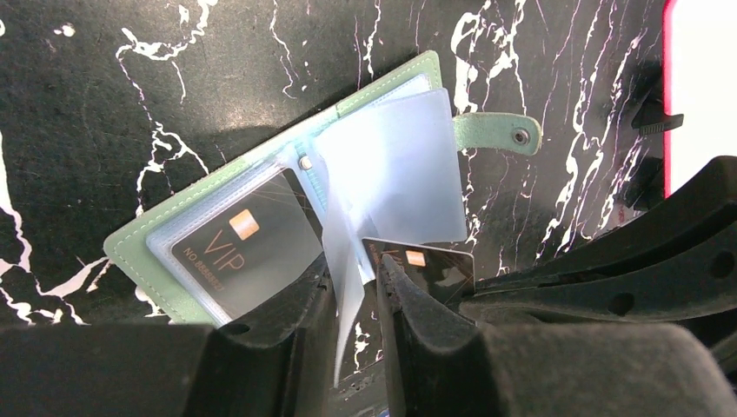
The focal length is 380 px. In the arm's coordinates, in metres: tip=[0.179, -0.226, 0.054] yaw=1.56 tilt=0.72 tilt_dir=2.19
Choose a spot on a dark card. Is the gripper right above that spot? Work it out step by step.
Dark card: at (252, 248)
Going straight down, the gripper lands at: (312, 221)
Error right in the picture ≈ -0.029 m
Error up in the picture ≈ -0.003 m
Picture right, in the arm's axes = (cos(yaw), sin(yaw)) = (cos(1.56), sin(1.56)) = (0.011, 1.000)
Picture up, in the arm's axes = (-sin(yaw), cos(yaw)) = (-1.000, 0.011)
Move = error right × picture right + error up × picture up = -0.029 × (0.011, 1.000) + (-0.003) × (-1.000, 0.011) = (0.003, -0.029) m
Goal = tip + move = (0.179, -0.226) + (0.003, -0.029) = (0.182, -0.255) m
Distance to move = √(0.003² + (-0.029)²) = 0.029 m
Lined up (within 0.02 m)? 0.029 ≥ 0.02, so no
